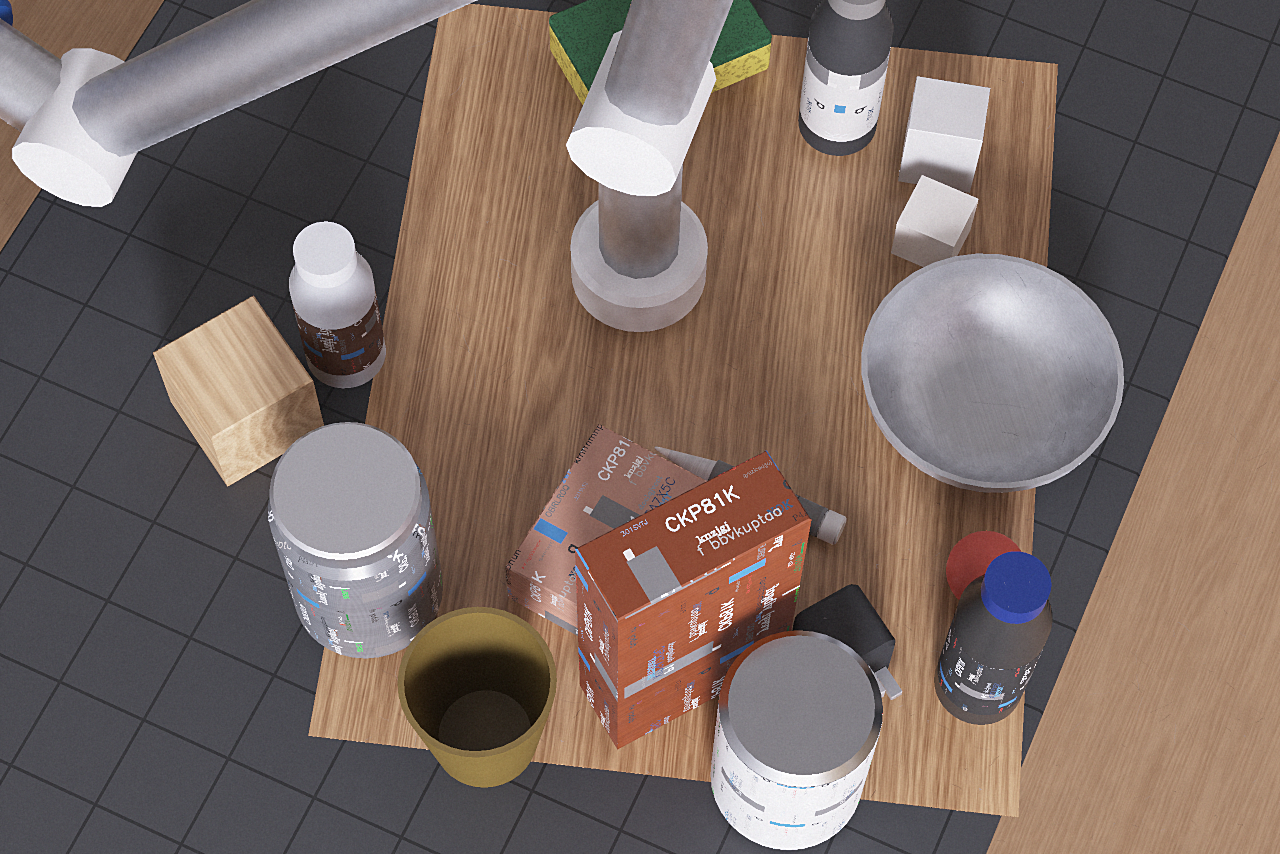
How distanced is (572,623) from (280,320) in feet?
0.778

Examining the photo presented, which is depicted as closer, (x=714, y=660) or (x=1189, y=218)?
(x=714, y=660)

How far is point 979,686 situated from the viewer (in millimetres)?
1183

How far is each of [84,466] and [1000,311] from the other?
19.05 inches

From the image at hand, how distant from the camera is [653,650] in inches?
44.18

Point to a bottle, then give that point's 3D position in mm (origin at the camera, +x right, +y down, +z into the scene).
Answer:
[336,307], at (-150, -59, 1232)

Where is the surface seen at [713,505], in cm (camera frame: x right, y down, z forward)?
(3.2, 3.4, 108.6)

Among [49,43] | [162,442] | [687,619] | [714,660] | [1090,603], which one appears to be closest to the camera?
[687,619]

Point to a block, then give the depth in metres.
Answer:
(933, 223), 1.315 metres

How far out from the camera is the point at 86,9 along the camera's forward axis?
254.2 centimetres

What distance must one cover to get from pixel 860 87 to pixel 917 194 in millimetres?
65

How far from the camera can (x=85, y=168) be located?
48.87 inches

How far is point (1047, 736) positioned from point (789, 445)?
1003mm

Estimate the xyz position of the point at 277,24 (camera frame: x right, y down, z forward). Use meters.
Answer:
(-0.165, -0.183, 1.136)

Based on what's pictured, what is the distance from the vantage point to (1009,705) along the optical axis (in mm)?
1213

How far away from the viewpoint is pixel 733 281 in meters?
1.336

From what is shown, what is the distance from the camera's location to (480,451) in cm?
129.1

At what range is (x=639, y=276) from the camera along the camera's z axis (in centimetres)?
129.4
